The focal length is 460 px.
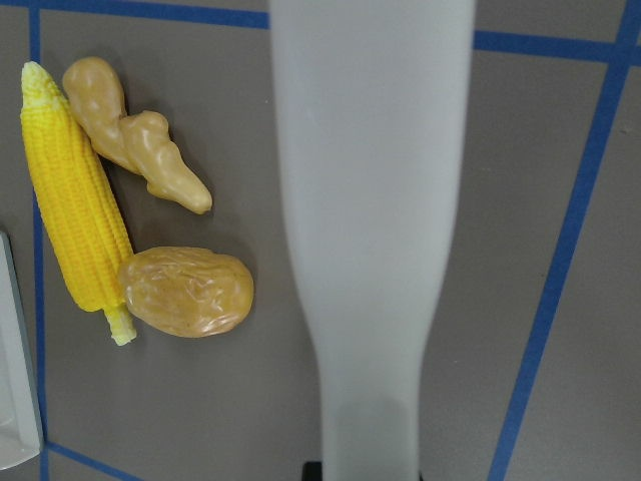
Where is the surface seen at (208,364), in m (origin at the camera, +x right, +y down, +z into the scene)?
(-0.089, 0.099, 0.366)

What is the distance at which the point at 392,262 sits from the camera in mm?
130

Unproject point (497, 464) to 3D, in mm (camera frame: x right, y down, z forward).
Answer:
(118, 151, 311)

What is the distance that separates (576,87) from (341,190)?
0.194 meters

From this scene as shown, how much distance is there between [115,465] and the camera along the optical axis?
425mm

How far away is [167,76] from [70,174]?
96mm

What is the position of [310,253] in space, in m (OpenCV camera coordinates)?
(-0.003, 0.004, 0.132)

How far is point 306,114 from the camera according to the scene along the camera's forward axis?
123 mm

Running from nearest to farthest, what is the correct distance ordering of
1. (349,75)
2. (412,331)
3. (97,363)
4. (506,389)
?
(349,75) → (412,331) → (506,389) → (97,363)

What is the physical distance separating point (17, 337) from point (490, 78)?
442 millimetres

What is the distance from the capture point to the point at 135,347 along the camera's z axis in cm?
38.6

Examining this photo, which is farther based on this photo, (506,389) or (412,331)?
(506,389)

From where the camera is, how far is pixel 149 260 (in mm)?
309

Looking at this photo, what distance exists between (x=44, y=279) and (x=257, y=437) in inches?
9.01

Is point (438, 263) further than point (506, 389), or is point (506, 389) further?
point (506, 389)

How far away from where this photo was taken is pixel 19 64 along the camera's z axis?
35.9 centimetres

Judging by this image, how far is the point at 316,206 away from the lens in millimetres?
128

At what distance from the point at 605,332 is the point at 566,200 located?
0.082 m

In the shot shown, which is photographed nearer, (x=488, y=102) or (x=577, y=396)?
(x=488, y=102)

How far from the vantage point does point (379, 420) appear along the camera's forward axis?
0.448 feet

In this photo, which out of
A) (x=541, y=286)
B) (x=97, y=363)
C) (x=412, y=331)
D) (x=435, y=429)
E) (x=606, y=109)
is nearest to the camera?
(x=412, y=331)

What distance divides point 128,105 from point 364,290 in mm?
279

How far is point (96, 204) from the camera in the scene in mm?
329
